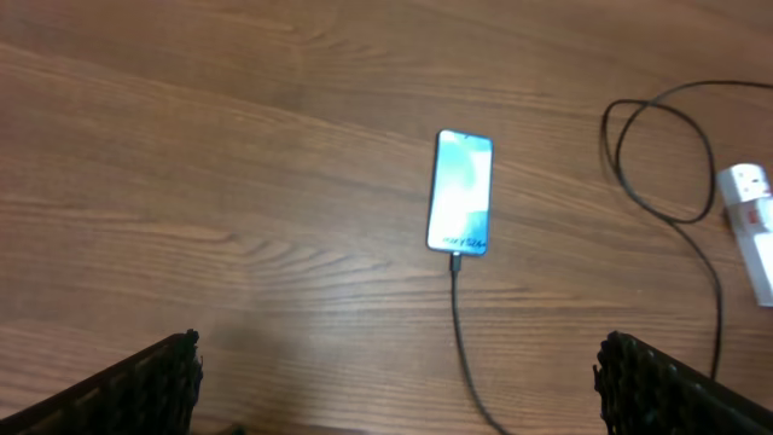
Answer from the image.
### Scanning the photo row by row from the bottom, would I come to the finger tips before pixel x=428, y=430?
No.

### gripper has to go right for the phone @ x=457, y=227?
Yes.

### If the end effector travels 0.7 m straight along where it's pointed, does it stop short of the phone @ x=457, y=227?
No.

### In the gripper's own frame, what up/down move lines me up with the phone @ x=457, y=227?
0.151 m down.

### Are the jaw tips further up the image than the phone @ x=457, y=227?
No.

